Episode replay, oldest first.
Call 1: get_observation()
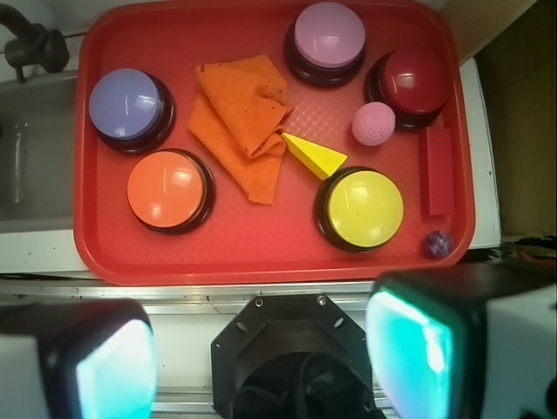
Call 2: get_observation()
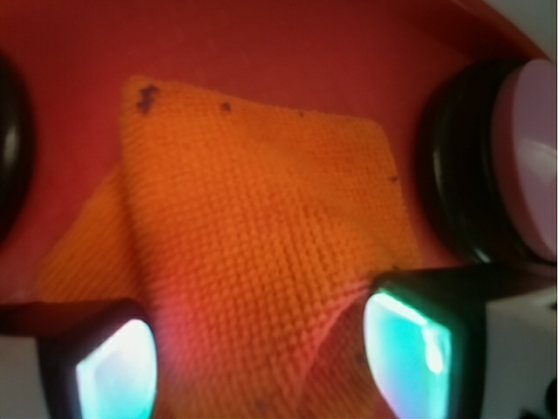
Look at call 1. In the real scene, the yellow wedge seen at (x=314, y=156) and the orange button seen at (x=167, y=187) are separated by 14.1 centimetres, point to point.
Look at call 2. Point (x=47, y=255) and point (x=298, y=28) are 11.3 centimetres apart.
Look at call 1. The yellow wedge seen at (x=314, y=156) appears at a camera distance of 27.5 centimetres.
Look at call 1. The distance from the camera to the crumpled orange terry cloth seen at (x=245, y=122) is 27.6 centimetres.
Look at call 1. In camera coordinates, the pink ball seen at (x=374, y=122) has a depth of 27.2 centimetres.
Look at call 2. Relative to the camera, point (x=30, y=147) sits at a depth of 8.3 centimetres.
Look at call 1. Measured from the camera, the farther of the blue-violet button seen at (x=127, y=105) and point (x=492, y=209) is point (x=492, y=209).
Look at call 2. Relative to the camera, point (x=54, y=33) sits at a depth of 8.5 centimetres.
